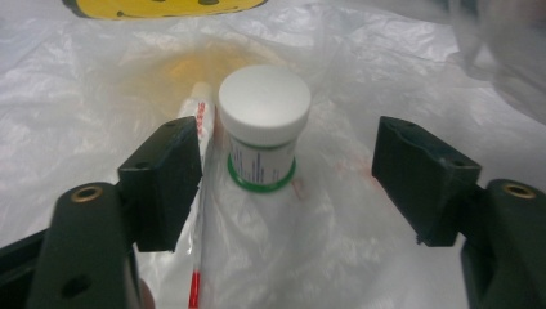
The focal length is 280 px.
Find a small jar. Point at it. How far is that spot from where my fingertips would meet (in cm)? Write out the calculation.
Where the fingertips would meet: pixel (285, 142), depth ≈ 10.8 cm
Small jar: pixel (264, 95), depth ≈ 11.9 cm
Ahead = object depth - fingertip depth = 11.9 - 10.8 = 1.1 cm
Right of the fingertips ≈ -0.8 cm
Down from the fingertips ≈ -2.1 cm
Straight-line distance = sqrt(ahead^2 + right^2 + down^2) = sqrt(1.1^2 + (-0.8)^2 + (-2.1)^2) = 2.5 cm
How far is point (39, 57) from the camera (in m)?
0.192
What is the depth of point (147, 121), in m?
0.169
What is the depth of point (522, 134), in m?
0.187
